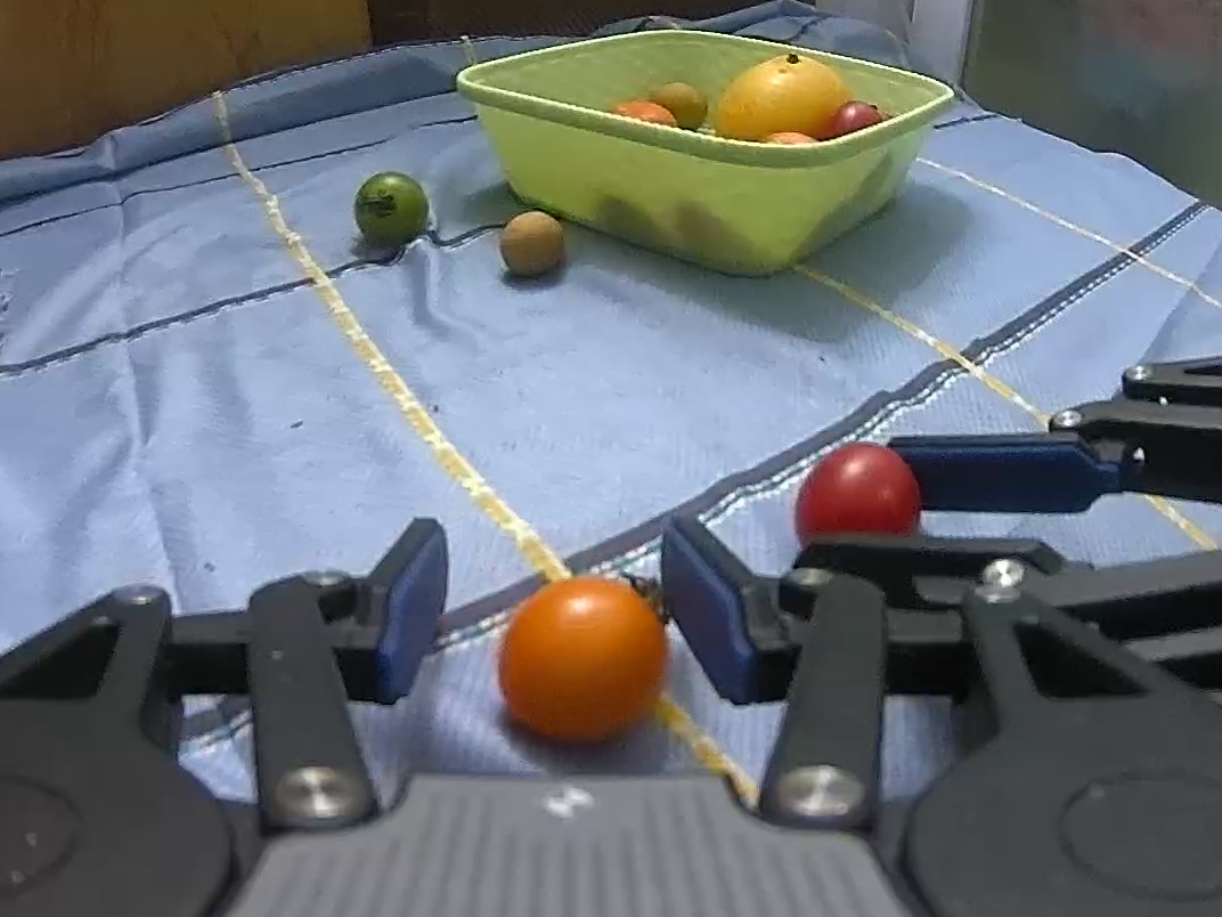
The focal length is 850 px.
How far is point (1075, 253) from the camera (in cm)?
31.4
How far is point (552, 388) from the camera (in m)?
0.23
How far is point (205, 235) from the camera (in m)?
0.32
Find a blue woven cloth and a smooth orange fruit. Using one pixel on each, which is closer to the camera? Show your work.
Blue woven cloth: at (91, 424), depth ≈ 21.3 cm
Smooth orange fruit: at (584, 658), depth ≈ 12.4 cm
Compare the depths: 12.4 < 21.3
Closer to the camera: smooth orange fruit
